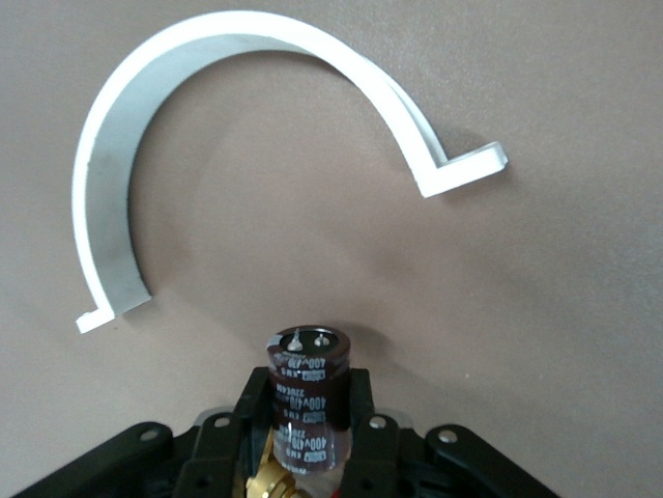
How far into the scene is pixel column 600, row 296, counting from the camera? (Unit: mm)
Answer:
142 millimetres
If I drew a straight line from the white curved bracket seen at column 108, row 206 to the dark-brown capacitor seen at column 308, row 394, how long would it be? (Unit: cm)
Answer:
12.7 centimetres
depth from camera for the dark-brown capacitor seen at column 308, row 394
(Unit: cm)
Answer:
13.9 centimetres
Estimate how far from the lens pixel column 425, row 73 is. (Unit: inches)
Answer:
5.6 inches
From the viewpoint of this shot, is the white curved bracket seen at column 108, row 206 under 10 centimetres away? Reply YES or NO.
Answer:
NO
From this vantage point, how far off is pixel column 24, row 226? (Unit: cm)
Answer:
22.1 centimetres
